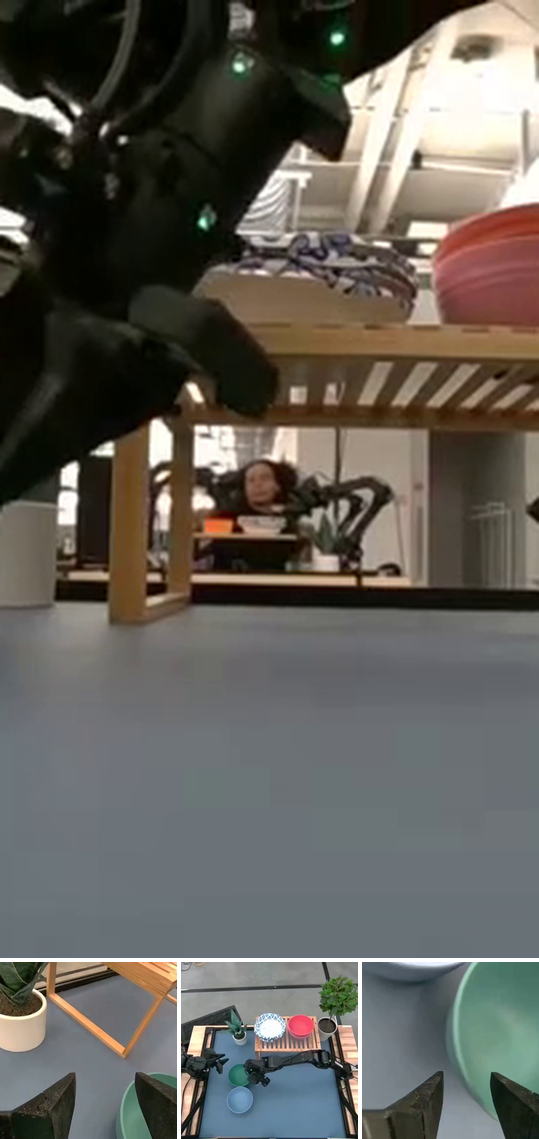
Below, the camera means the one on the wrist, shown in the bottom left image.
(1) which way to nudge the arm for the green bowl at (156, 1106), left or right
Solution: Right
